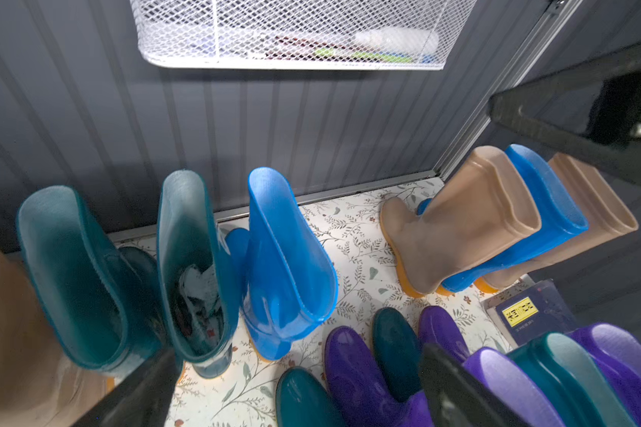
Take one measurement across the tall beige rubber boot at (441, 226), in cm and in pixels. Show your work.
Real span ~ 26.0 cm
Edges: (395, 254), (522, 180)
Span in the image = sqrt((522 - 395)**2 + (254 - 180)**2) = 147 px
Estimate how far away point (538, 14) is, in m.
0.53
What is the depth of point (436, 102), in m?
0.62
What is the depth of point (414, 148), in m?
0.72
